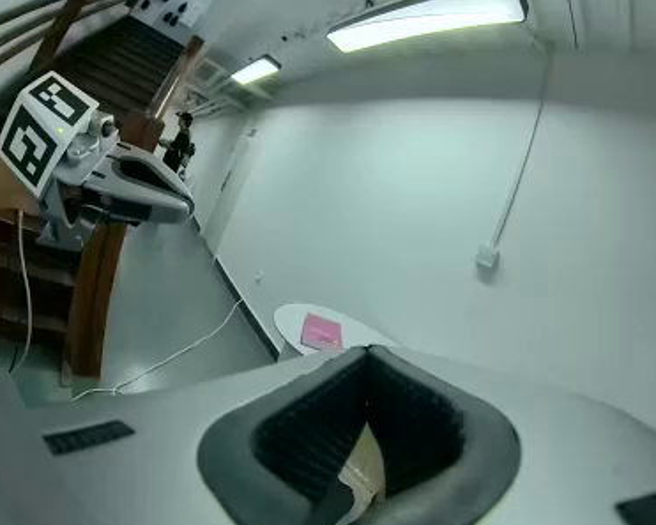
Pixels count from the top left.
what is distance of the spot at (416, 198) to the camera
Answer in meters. 1.36 m
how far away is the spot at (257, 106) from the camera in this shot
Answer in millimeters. 3453 mm
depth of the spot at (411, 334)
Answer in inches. 51 in
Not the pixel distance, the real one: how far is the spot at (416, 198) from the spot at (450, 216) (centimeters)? 24 cm
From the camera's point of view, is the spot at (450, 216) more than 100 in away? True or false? false
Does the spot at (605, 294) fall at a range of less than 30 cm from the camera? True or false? false
